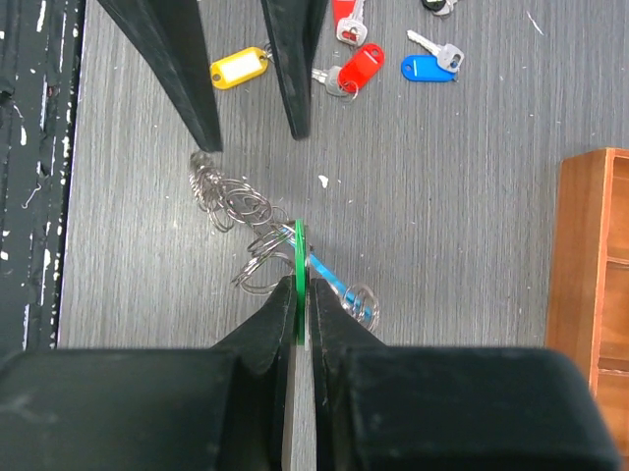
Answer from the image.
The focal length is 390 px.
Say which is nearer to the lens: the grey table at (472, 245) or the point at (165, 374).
The point at (165, 374), I think.
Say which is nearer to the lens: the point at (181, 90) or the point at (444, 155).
The point at (181, 90), I think.
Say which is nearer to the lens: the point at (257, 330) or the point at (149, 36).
The point at (257, 330), I think.
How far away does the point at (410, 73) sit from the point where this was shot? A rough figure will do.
Approximately 32 cm.
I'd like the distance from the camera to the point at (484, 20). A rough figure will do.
33 cm from the camera.
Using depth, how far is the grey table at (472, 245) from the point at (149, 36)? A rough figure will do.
Just about 29 cm.
